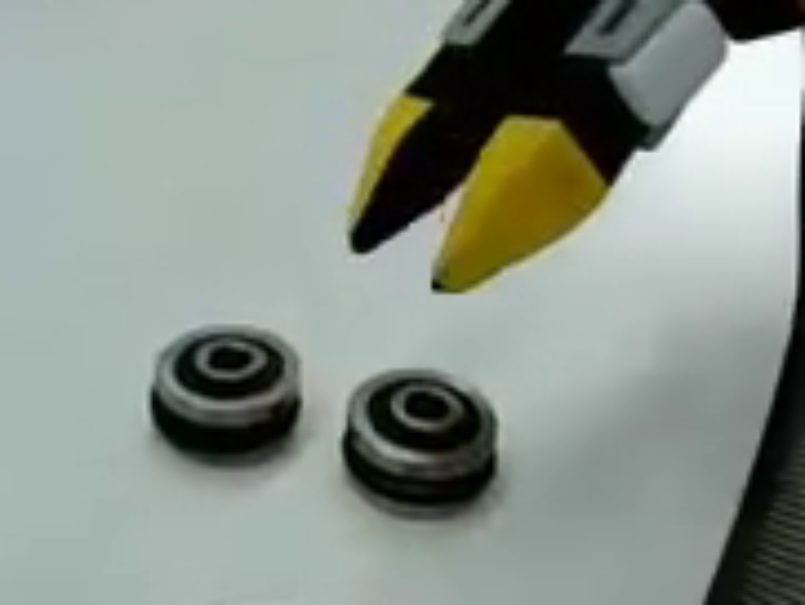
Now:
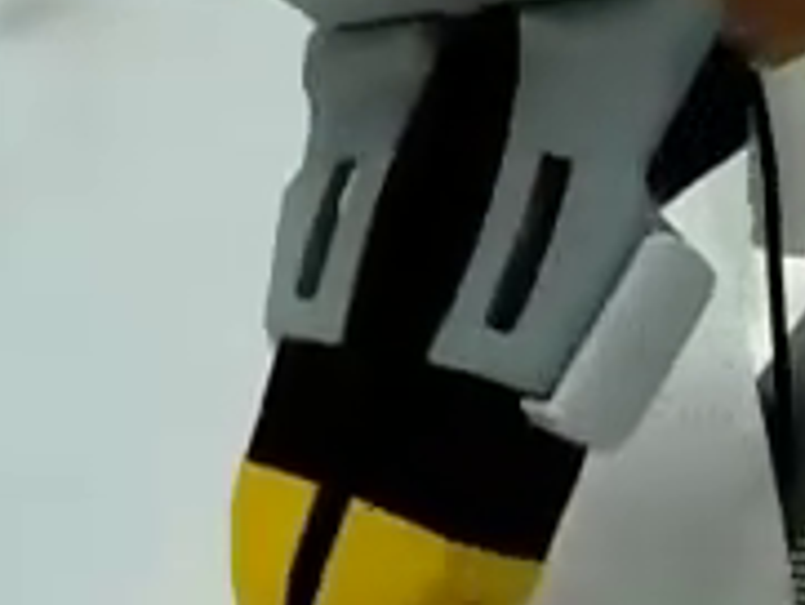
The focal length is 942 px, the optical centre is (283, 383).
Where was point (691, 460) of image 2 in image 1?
[734, 331]
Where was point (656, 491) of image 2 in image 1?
[703, 340]
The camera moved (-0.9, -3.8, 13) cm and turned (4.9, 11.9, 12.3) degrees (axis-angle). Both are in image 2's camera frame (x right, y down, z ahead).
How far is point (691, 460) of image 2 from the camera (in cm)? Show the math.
Match in image 1: (734, 331)
Lens distortion: too large to triangulate
Depth ≈ 22.2 cm
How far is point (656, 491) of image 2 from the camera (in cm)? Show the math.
Match in image 1: (703, 340)
Lens distortion: too large to triangulate
Depth ≈ 21.3 cm
